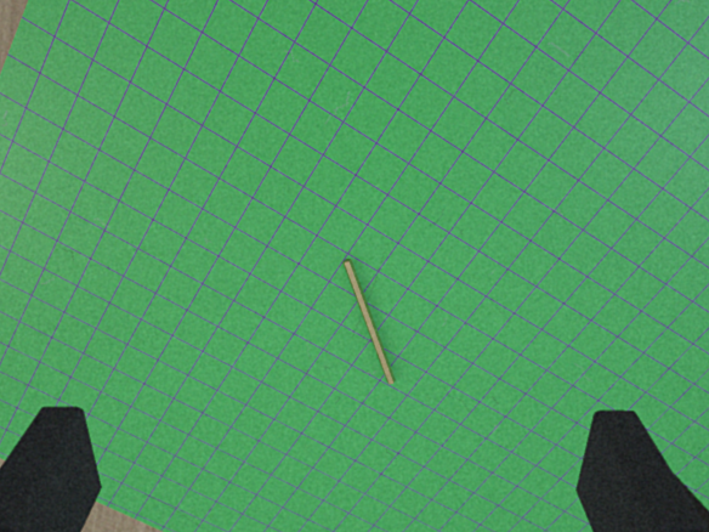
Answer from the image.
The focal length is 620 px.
> How much larger is the depth of pixel <695, 406> than that of pixel <339, 145> in millimeters? Digits only.
37
> Order pixel <423, 361> and pixel <661, 5> by distance to the camera: which is closest?
pixel <661, 5>
> Find the distance between pixel <504, 109> and the camera. Report lengths in millimeters. Digits only.
194
> What's the as-the-crow-flies distance from pixel <695, 406> to pixel <504, 109> in millimeters? Digits only.
138
> Can you measure pixel <339, 145> to pixel <423, 361> in millimeters? Digits only.
86
> Give the 3D distance separating pixel <111, 227> and pixel <189, 20>. Report lengths in millimeters. Digits only.
74
> Compute the depth of pixel <111, 227> in camera coordinates. Report lengths in millimeters. Digits only.
212
> What's the distance from my viewpoint to pixel <189, 20> in millimeters? Digits only.
186
